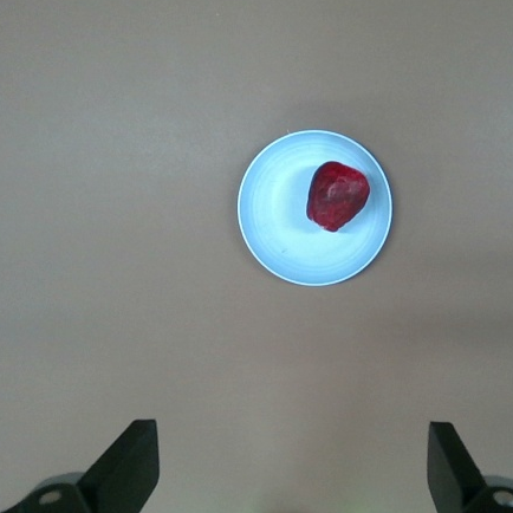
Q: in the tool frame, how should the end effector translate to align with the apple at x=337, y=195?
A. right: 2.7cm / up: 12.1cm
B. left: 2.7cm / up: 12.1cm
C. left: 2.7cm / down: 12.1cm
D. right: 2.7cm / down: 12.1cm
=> A
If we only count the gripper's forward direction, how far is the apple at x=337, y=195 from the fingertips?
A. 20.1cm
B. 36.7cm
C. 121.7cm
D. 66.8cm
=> B
